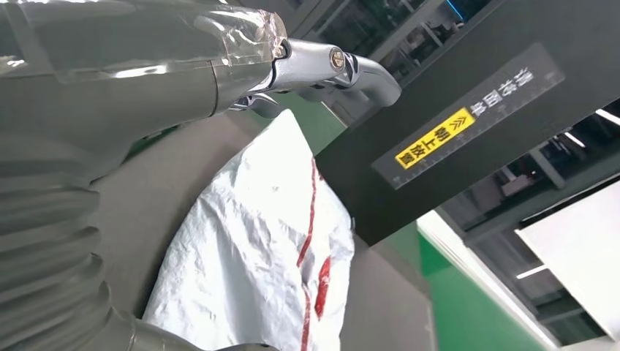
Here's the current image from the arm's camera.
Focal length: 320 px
### What's the camera's distance to point (108, 229)? Reply in plain English.
In this image, the depth of point (108, 229) is roughly 8.2 inches.

